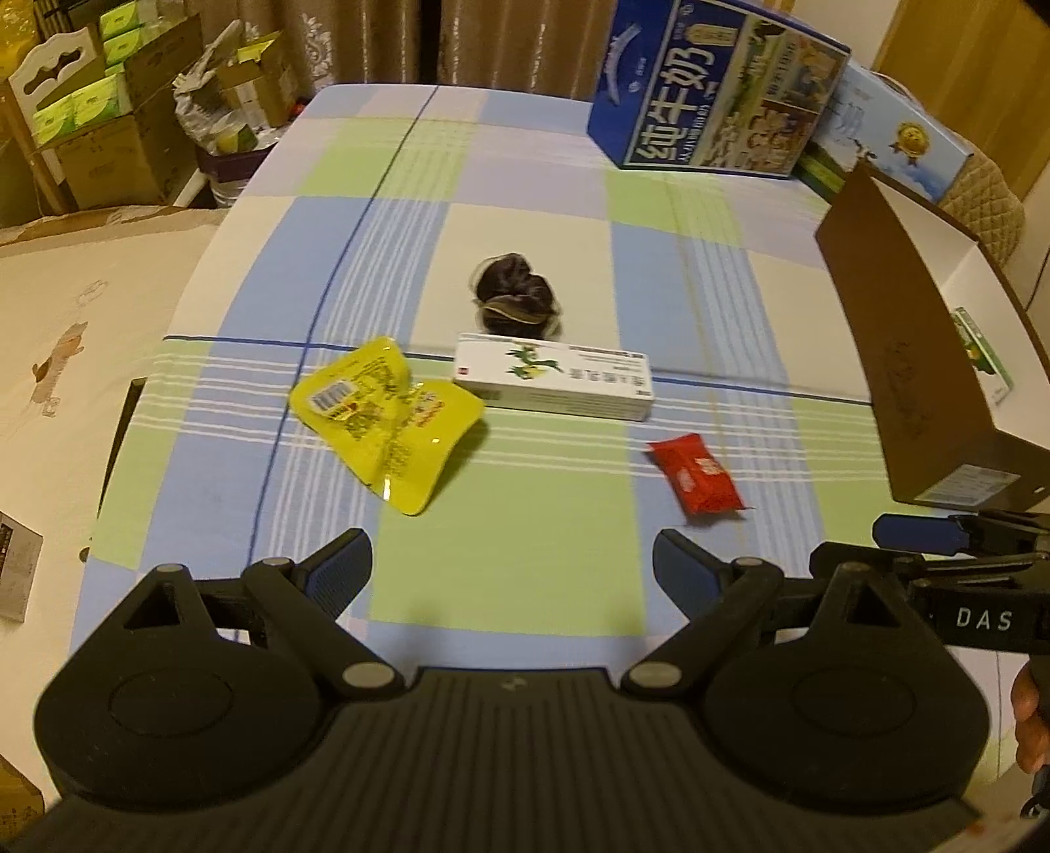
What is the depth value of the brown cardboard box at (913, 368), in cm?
about 30.3 cm
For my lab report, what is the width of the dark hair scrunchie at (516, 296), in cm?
about 5.5 cm
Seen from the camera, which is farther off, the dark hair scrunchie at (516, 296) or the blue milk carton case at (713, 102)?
the blue milk carton case
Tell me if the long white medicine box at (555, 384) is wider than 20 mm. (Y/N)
Y
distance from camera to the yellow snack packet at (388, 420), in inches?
about 10.7 in
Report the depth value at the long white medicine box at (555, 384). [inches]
about 11.6 in
